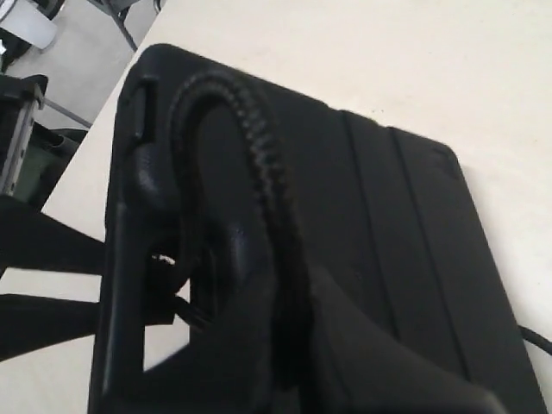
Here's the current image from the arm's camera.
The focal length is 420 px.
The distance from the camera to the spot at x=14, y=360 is 21.1 in.
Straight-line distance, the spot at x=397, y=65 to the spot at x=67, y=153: 42.2 in.
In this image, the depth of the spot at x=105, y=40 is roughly 98.3 in.
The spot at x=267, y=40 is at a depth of 19.4 in.
